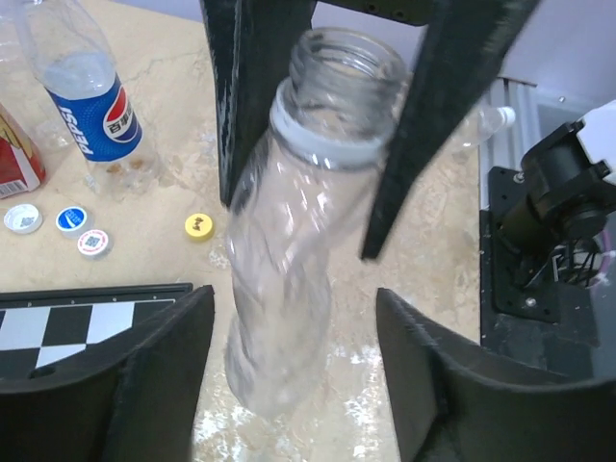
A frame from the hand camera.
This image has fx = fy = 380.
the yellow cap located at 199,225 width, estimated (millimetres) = 29
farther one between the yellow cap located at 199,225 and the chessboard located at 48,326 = yellow cap
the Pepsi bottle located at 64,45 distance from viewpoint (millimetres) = 269
